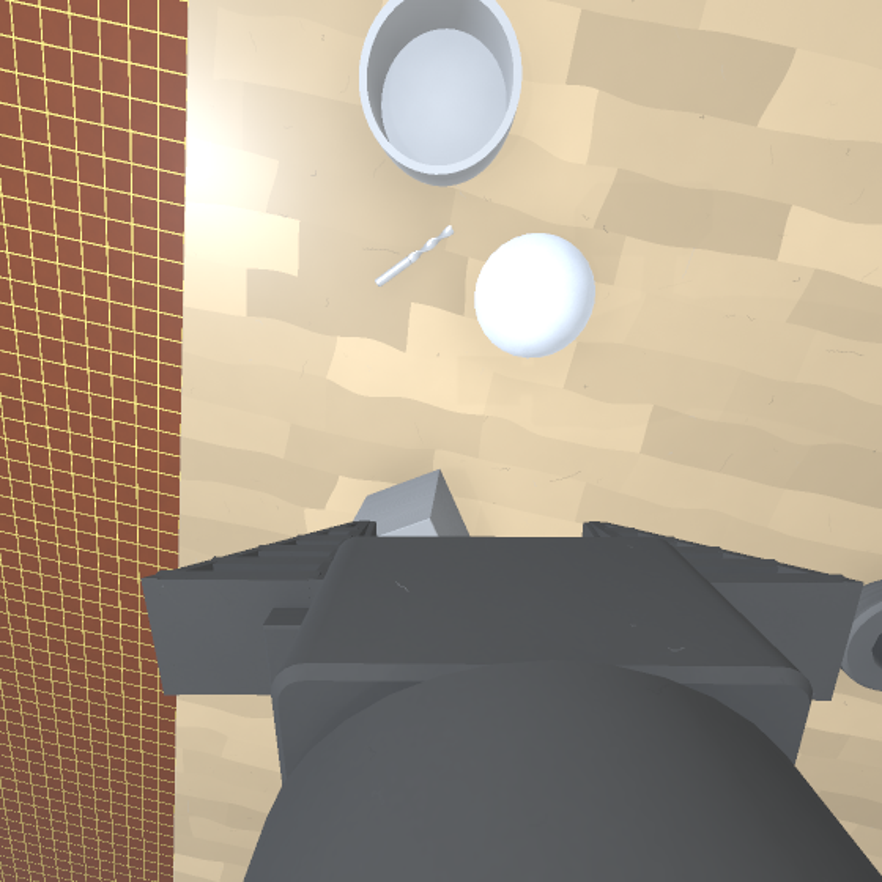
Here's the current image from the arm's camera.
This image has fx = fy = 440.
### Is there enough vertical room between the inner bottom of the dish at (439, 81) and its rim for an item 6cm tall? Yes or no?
no

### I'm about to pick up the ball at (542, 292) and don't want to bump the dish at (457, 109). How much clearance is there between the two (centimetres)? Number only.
4

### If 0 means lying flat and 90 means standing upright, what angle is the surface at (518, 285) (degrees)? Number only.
23

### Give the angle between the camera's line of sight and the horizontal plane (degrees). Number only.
72

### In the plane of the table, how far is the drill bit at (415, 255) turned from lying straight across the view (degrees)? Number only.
33

